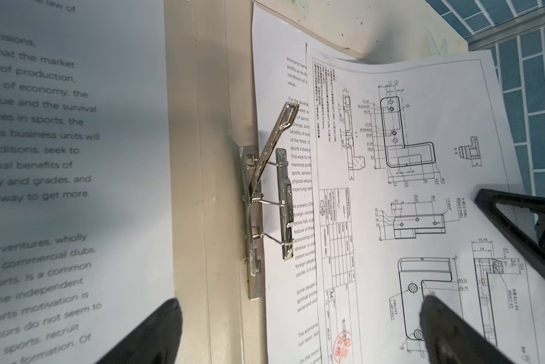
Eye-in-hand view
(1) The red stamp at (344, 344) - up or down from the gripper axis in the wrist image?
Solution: down
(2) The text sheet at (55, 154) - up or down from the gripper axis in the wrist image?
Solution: up
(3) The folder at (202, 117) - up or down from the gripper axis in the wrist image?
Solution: up
